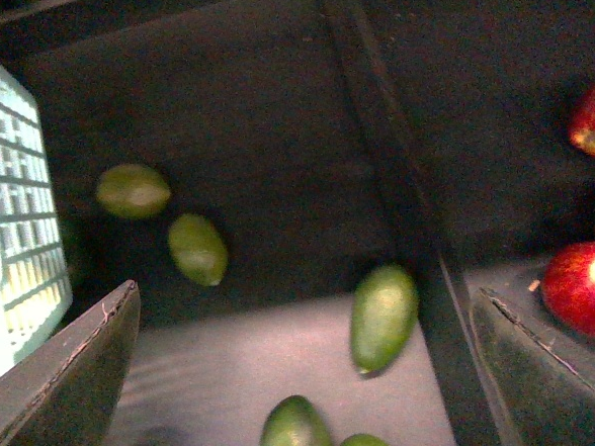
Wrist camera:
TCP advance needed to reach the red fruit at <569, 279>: 8 inches
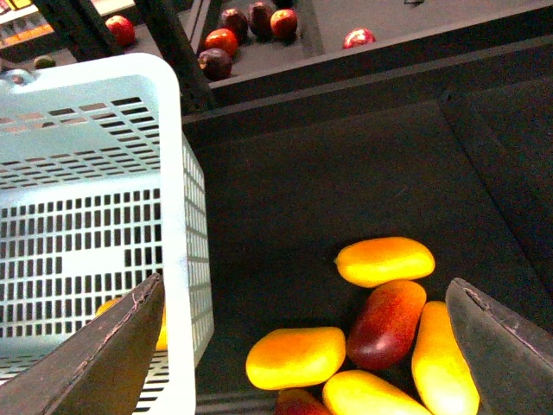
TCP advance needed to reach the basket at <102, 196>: 13 inches
